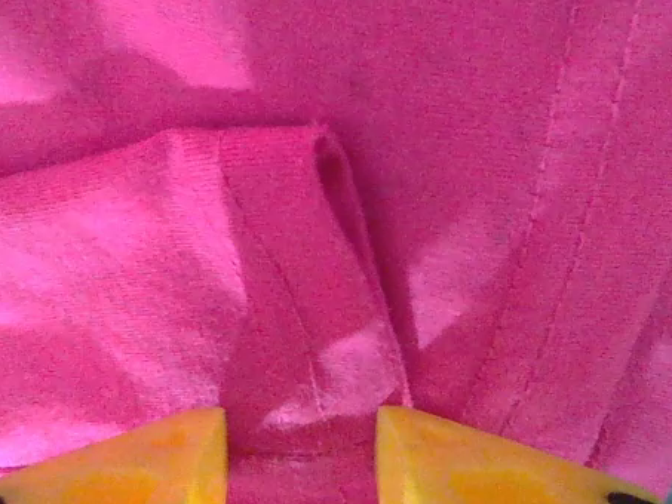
What's the distance between the surface at [353, 295] and the surface at [206, 343]? Answer in cm. Tell me briefly. -> The estimated distance from the surface at [206, 343] to the surface at [353, 295] is 2.4 cm.
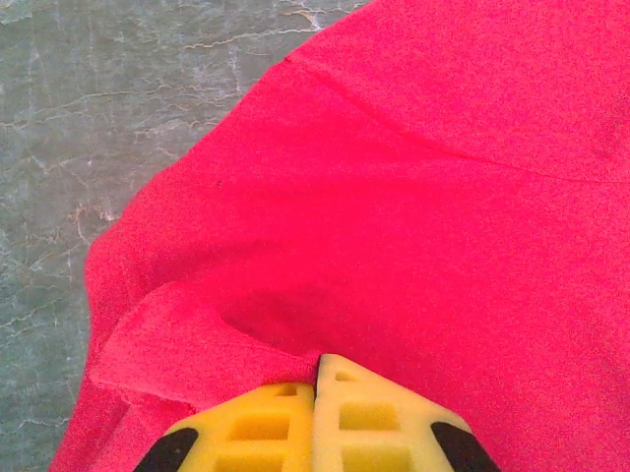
What's the distance between the surface at [598, 298] and the surface at [213, 148]? Answer in cm. Tell me briefly. -> The estimated distance from the surface at [213, 148] to the surface at [598, 298] is 19.1 cm.
